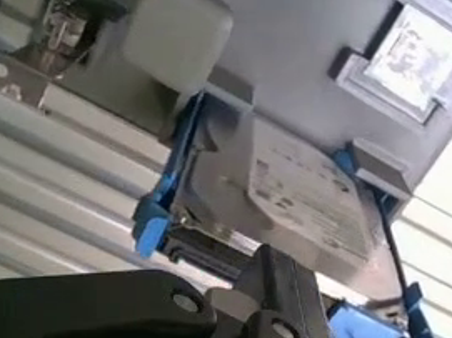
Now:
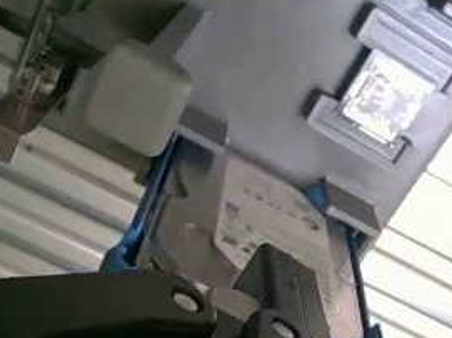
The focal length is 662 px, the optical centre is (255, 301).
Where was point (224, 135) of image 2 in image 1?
[250, 96]
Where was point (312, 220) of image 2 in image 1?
[342, 183]
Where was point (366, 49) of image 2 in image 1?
[398, 4]
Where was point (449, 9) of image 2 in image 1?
out of view
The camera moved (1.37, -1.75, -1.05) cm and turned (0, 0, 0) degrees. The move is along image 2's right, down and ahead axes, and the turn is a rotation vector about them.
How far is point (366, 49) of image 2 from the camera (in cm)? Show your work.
Same point in image 1: (398, 4)
Lens distortion: small
Corrected for the turn = (398, 4) rotated by (0, 0, 0) degrees = (398, 4)
Parallax in y = 4 - 49 = -45 px
Pixels from centre = 4 - 301 = -297 px
Depth = (focal length * move down - pixels from centre * move ahead) / parallax = (662 * (-1.75) - (-297) * (-1.05)) / (-45) = (-1158.5 - 311.85) / (-45) = -1470.35 / (-45) = 32.7 cm
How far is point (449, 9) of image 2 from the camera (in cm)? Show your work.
Same point in image 1: out of view, so can't triangulate
Depth: about 29.8 cm
